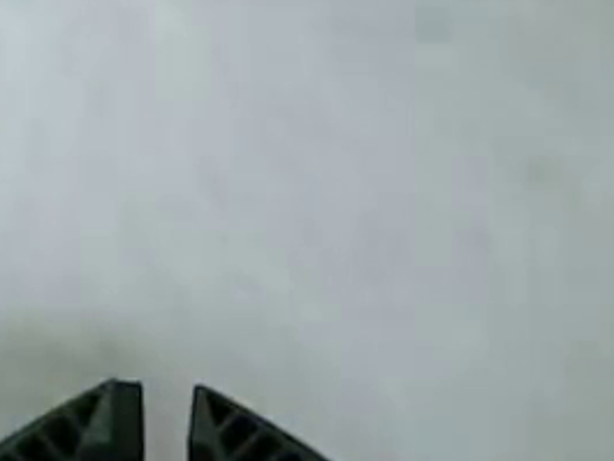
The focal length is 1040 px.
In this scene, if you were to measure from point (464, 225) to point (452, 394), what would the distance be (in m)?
0.024

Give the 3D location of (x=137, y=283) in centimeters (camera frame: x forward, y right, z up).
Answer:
(15.3, -2.5, -0.8)

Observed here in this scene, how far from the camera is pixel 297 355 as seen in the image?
15.0cm

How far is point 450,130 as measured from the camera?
0.511 feet

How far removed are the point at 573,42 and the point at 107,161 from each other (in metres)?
0.070

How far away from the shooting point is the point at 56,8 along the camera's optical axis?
163mm

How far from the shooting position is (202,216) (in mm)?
155

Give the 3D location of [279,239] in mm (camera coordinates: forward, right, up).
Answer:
(153, -4, -1)

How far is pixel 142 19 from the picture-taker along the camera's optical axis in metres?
0.162

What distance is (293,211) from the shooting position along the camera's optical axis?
0.506 ft

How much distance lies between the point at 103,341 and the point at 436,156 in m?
0.056

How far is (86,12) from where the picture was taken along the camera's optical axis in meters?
0.162

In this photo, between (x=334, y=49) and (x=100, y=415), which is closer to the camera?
(x=100, y=415)

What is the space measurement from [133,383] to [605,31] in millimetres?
85

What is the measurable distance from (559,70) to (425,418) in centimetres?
5.4

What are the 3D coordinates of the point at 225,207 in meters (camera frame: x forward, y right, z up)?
(0.155, -0.012, 0.003)

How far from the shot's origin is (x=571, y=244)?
0.152m

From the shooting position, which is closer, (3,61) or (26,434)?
(26,434)

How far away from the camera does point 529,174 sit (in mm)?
154
